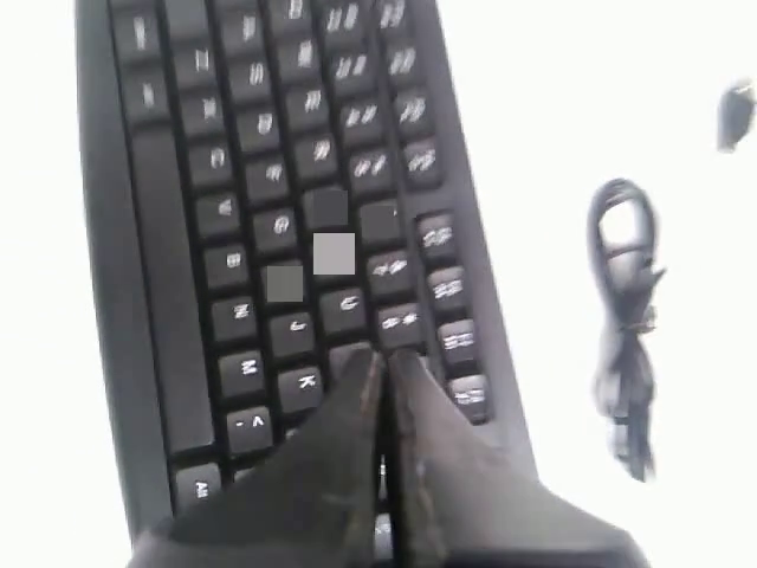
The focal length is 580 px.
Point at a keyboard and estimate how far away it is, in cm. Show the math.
Pixel: (285, 224)
Edge pixels: (93, 270), (477, 208)
Size in pixels = √((477 − 93)² + (270 − 208)²) = 389 px
True size ≈ 14.2 cm
Distance = focal length × true size / size in pixels = 580 × 14.2 / 389 = 21.2 cm
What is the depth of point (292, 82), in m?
0.219
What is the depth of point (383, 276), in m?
0.208
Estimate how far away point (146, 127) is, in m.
0.218
